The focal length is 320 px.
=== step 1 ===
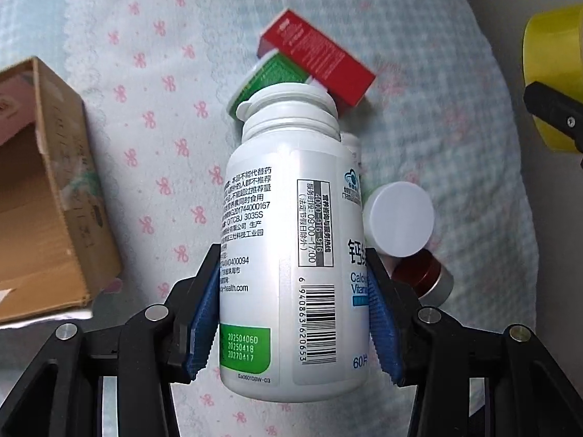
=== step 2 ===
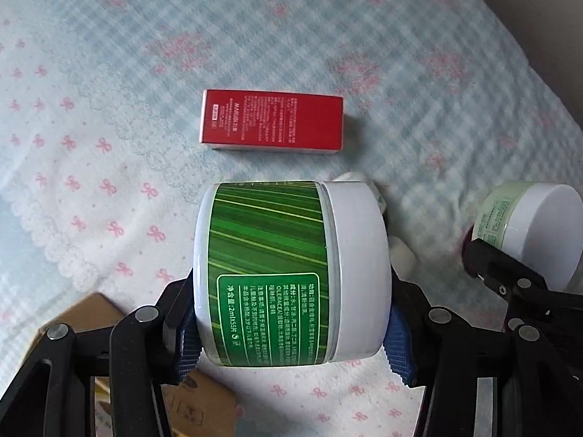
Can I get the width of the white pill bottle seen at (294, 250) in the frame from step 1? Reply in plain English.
The white pill bottle seen at (294, 250) in the frame from step 1 is roughly 47mm across.

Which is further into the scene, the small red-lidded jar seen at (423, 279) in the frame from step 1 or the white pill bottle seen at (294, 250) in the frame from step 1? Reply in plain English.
Comparing the small red-lidded jar seen at (423, 279) in the frame from step 1 with the white pill bottle seen at (294, 250) in the frame from step 1, the object at greater depth is the small red-lidded jar.

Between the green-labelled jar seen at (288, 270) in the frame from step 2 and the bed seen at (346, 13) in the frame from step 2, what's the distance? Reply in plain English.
The straight-line distance between the green-labelled jar seen at (288, 270) in the frame from step 2 and the bed seen at (346, 13) in the frame from step 2 is 268mm.

